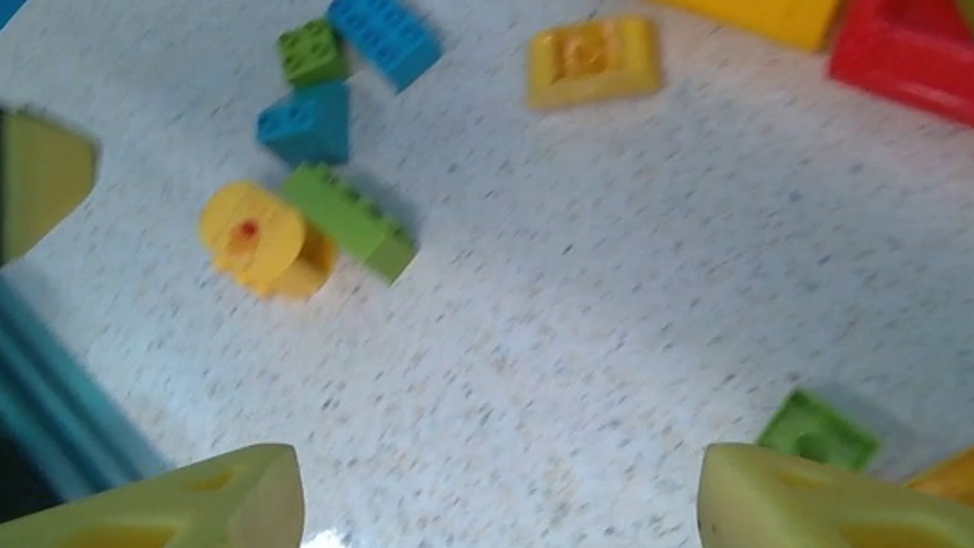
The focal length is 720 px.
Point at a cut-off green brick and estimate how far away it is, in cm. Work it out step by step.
Location: (312, 57)
Edge pixels: (282, 58), (340, 47)
Span in the image = sqrt((340 - 282)**2 + (58 - 47)**2) = 59 px
Real span ~ 3.2 cm
Distance = focal length * real span / span in the image = 720 * 3.2 / 59 = 39.1 cm
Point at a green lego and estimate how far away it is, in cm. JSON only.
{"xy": [808, 429], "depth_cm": 24.6}
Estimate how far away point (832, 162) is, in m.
0.298
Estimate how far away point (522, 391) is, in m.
0.300
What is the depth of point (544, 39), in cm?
33.9
